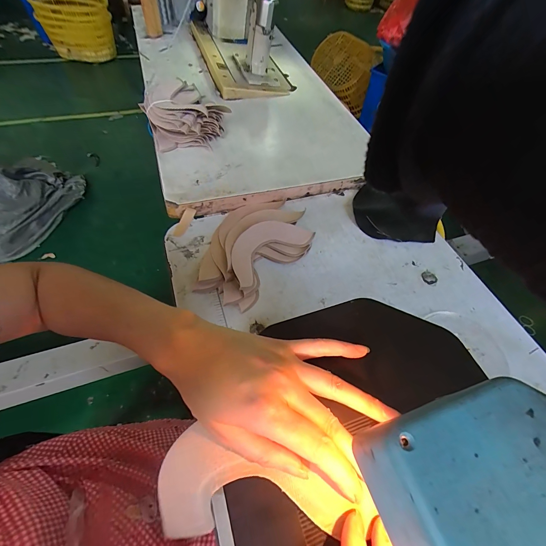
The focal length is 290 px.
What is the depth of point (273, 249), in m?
0.51
